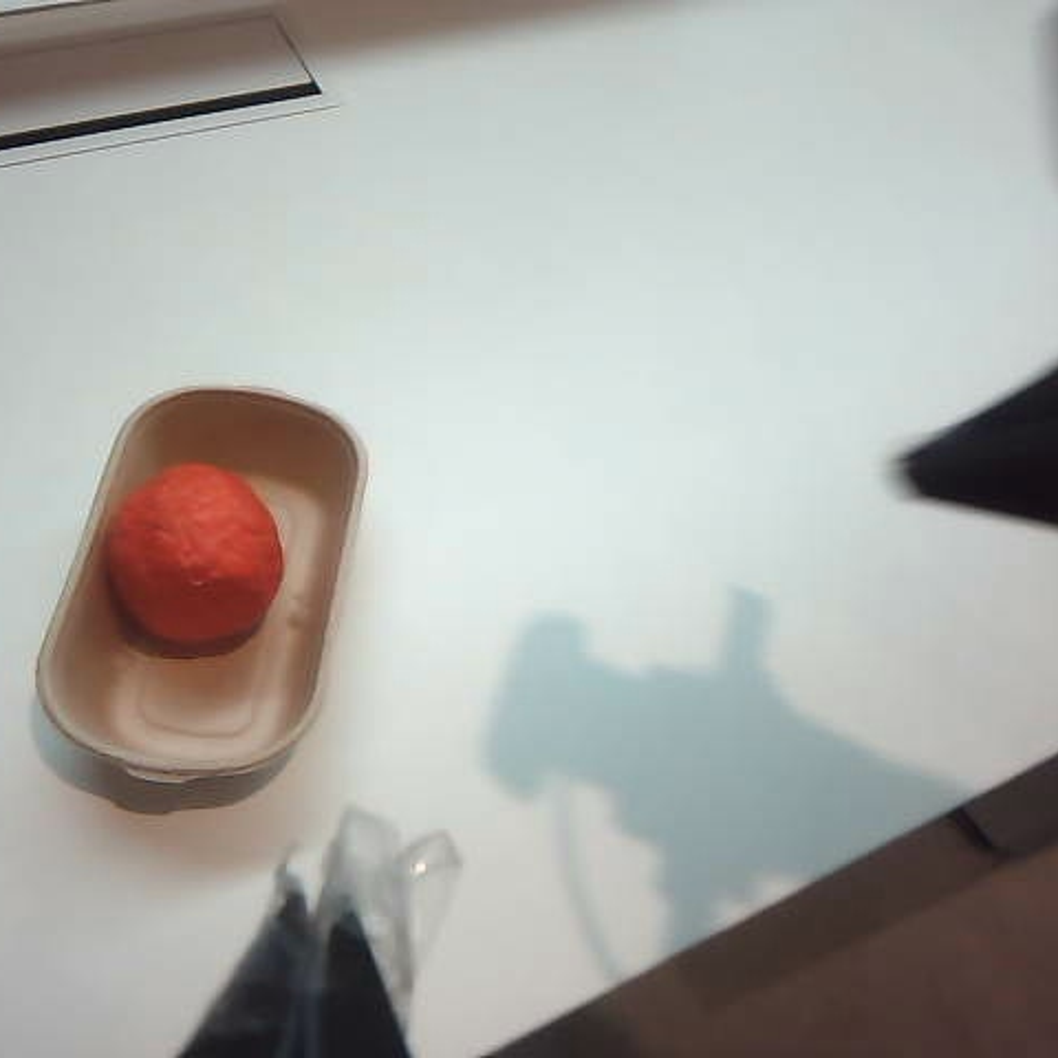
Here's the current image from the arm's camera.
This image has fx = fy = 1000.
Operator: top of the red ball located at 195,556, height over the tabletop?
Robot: 7.4 centimetres
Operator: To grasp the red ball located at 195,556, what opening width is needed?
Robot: 7.1 centimetres
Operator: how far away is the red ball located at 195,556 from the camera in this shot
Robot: 40.3 centimetres
